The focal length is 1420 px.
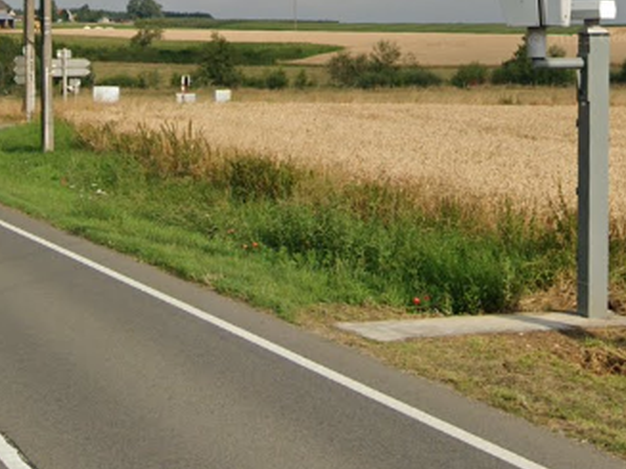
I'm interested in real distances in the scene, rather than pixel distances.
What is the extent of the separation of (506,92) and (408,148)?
170ft

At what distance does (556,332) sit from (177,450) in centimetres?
567

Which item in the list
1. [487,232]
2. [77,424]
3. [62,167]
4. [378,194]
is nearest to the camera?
[77,424]

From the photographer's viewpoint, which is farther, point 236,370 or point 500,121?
point 500,121

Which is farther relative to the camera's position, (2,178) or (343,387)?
(2,178)

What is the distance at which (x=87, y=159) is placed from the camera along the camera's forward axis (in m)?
34.2

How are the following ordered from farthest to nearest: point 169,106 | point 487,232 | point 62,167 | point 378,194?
point 169,106 → point 62,167 → point 378,194 → point 487,232

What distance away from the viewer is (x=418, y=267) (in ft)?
53.4

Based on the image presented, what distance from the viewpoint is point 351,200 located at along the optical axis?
69.5ft

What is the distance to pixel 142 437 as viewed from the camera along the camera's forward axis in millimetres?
9153

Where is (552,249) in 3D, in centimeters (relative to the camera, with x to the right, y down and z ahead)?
(262, 16, 1615)

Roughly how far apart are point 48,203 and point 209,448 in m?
18.3

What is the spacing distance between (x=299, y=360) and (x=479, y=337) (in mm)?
1984

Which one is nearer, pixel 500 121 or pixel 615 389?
pixel 615 389

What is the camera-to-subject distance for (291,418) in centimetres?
986

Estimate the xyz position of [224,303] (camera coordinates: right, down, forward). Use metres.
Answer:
(-0.94, 0.74, 15.22)

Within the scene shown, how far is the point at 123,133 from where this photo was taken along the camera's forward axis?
113ft

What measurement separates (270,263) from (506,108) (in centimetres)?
5281

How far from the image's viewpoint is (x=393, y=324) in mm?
13929

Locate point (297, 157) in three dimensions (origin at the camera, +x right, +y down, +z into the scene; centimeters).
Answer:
(-28, -140, 2605)

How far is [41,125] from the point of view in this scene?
1561 inches

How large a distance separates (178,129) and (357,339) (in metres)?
21.8

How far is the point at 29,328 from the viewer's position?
13.3 meters
